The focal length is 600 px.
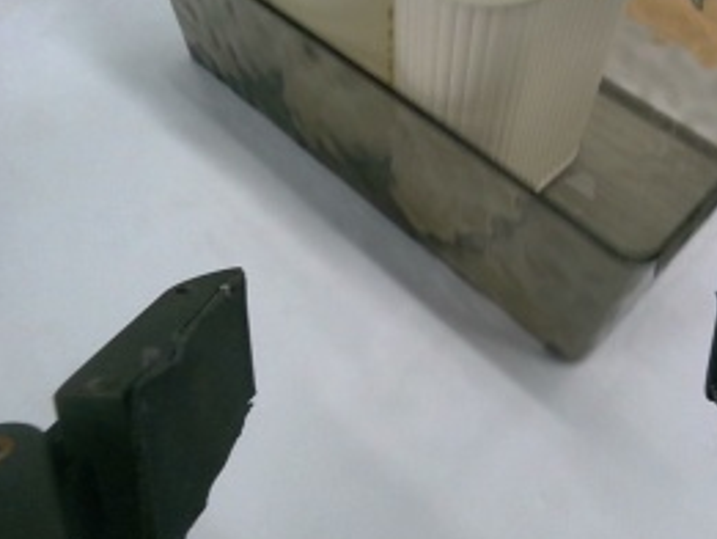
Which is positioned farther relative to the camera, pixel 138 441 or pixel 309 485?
pixel 309 485

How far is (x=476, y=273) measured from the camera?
23.0 centimetres

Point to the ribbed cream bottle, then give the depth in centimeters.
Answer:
(520,61), 17.9 centimeters

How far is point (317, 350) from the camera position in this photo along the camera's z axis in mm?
234

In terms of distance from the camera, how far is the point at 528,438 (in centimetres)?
21.1

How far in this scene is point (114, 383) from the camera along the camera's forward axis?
6.8 cm

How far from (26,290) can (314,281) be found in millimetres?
117

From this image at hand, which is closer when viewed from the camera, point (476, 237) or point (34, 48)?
point (476, 237)

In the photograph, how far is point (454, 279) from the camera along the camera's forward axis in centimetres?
24.7

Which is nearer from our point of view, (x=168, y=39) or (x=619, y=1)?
(x=619, y=1)

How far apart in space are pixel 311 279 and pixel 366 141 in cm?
6.1

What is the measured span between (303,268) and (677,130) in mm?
197

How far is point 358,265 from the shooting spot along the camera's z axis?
0.831 feet

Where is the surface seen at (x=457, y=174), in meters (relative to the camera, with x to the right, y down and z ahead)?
(0.033, -0.032, 0.198)

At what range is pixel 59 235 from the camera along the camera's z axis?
271mm

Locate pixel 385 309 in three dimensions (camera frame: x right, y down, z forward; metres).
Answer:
(0.012, 0.016, 0.242)

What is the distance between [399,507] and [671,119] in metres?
0.230

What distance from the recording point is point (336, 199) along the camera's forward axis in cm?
27.2
